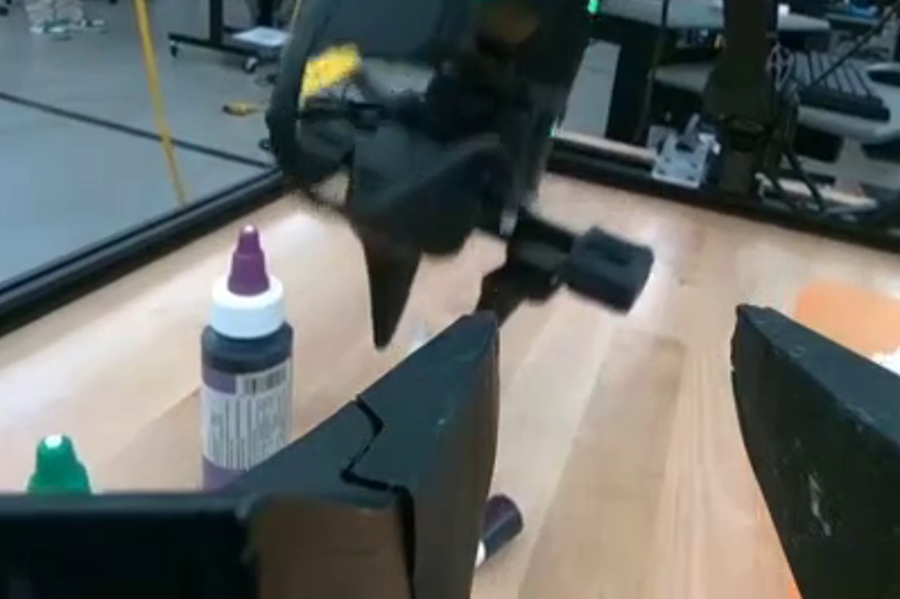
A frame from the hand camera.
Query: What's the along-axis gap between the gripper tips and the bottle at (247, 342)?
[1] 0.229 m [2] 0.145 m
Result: [2] 0.145 m
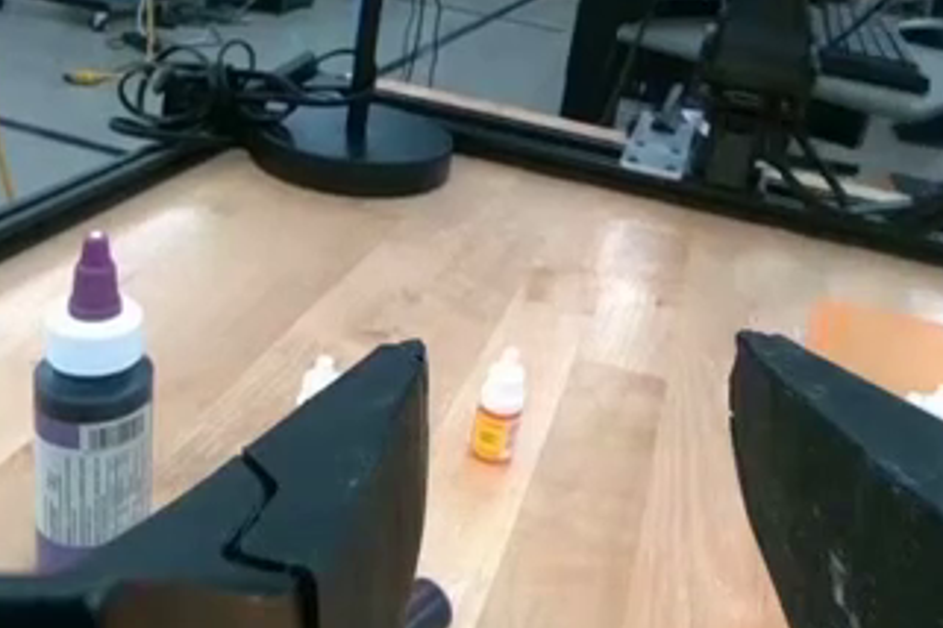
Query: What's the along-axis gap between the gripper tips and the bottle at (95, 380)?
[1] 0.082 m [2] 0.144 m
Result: [2] 0.144 m
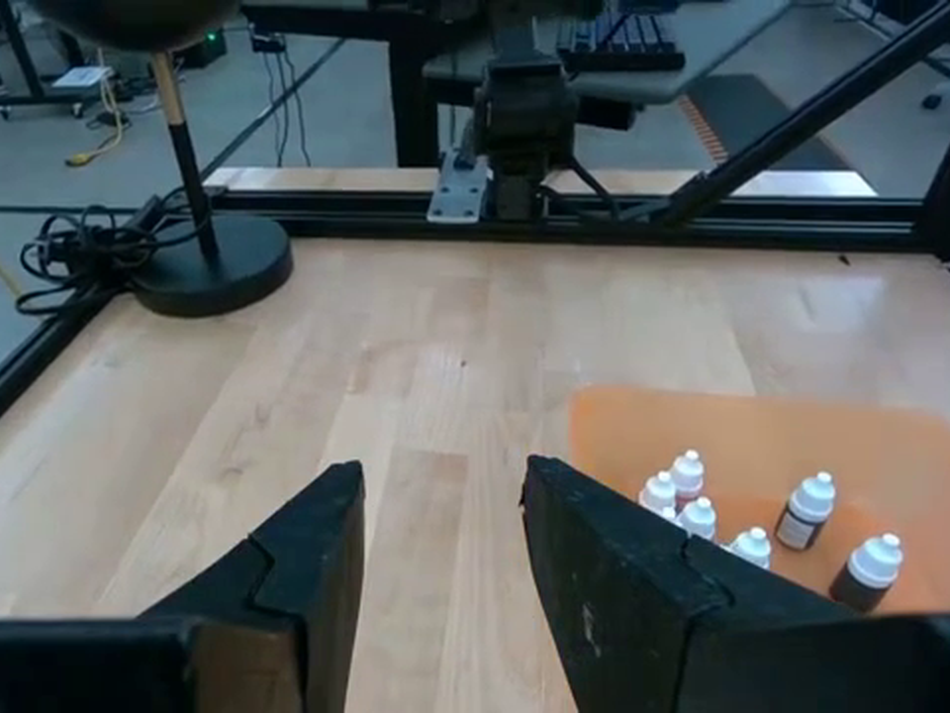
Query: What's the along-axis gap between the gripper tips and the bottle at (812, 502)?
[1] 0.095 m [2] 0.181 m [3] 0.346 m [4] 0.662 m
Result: [2] 0.181 m
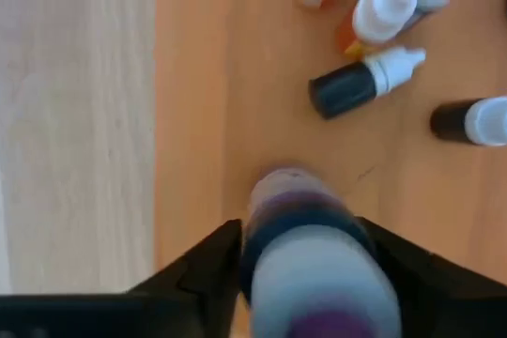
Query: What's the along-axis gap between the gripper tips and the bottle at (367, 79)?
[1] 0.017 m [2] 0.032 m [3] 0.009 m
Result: [2] 0.032 m
